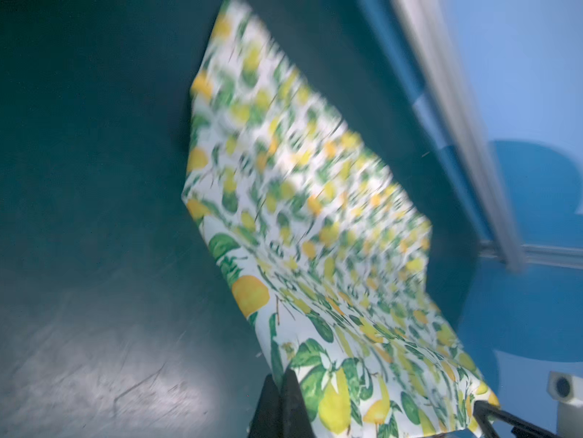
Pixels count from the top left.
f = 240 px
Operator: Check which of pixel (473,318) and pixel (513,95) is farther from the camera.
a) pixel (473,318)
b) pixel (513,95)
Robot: a
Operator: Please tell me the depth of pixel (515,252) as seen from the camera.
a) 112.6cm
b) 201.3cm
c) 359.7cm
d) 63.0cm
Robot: d
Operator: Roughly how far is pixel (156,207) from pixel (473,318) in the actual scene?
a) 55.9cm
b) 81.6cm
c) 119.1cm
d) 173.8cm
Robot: b
